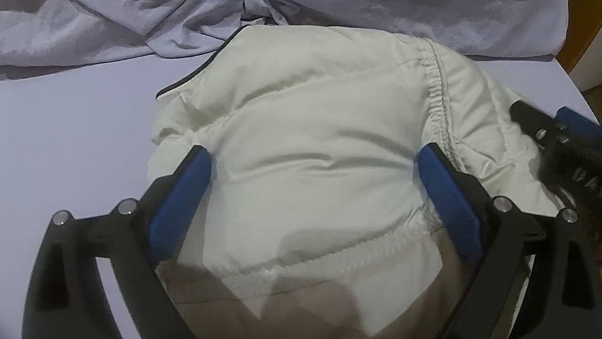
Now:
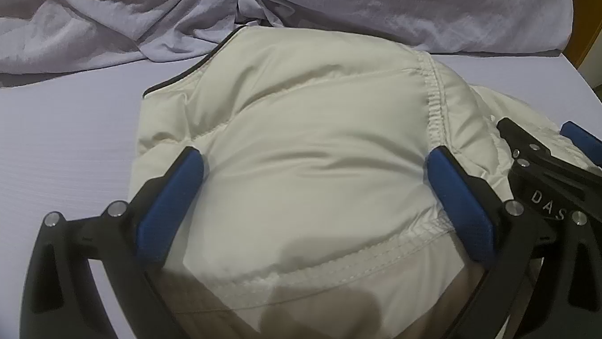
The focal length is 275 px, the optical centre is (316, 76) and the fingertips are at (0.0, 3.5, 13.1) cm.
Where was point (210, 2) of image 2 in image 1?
[217, 0]
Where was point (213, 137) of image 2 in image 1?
[219, 134]
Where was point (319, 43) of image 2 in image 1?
[322, 41]
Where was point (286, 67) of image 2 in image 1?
[289, 65]
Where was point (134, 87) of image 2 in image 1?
[144, 82]
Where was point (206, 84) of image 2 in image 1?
[212, 81]
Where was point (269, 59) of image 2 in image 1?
[273, 57]
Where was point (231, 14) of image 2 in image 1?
[238, 11]
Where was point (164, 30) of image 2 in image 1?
[172, 26]
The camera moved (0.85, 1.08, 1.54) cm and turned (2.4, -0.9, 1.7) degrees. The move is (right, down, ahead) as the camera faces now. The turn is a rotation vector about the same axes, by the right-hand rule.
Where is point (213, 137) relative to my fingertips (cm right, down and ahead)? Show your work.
Match in image 1: (219, 134)
Lens distortion: too large to triangulate
Estimated depth ~ 12.3 cm
Right of the camera ~ -5.0 cm
Down from the camera ~ 2.9 cm
Offset = (right, down, depth) - fingertips = (-5.0, 2.9, 12.3) - (0.0, 3.5, 13.1) = (-5.0, -0.6, -0.8) cm
If I closed now, would that point be between the fingertips? maybe
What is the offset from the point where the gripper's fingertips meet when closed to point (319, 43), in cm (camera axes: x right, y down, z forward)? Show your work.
Match in image 1: (322, 41)
Lens distortion: small
Corrected for the turn = (322, 41) rotated by (-2.4, 0.9, -1.7) degrees = (325, 52)
Shift in y = 52 - 43 = 9 px, too small to triangulate
Estimated depth ~ 13.2 cm
Right of the camera = (x - centre x) * depth / focal length = (319 - 316) * 13.2 / 275 = 0.1 cm
Down from the camera = (y - centre y) * depth / focal length = (43 - 76) * 13.2 / 275 = -1.6 cm
Offset = (right, down, depth) - fingertips = (0.1, -1.6, 13.2) - (0.0, 3.5, 13.1) = (0.1, -5.1, 0.1) cm
If I closed now, would that point be between the fingertips? no
